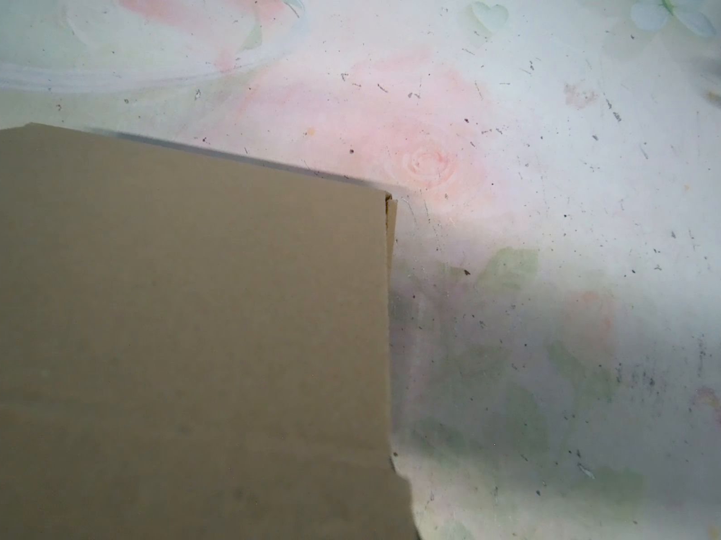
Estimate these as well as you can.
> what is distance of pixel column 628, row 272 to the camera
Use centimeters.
about 22.0 centimeters
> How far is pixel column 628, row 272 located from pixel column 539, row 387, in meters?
about 0.110 meters
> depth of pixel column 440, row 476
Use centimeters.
about 17.1 centimeters
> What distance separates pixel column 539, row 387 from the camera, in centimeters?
about 19.1 centimeters
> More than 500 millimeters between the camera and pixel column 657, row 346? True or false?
false
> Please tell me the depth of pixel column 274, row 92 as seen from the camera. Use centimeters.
about 23.6 centimeters
